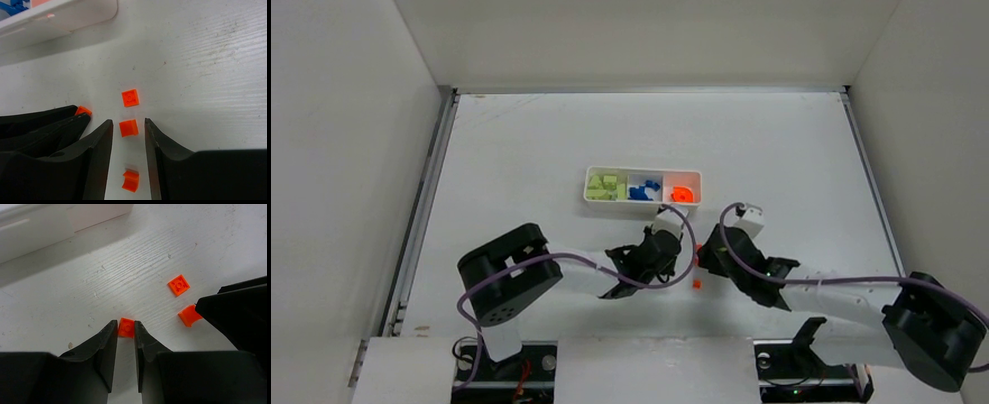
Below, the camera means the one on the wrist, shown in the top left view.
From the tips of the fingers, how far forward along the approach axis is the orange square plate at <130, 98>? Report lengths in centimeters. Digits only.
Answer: 3.2
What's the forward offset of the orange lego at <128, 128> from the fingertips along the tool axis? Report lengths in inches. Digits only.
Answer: 0.3
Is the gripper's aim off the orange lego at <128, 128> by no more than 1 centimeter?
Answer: No
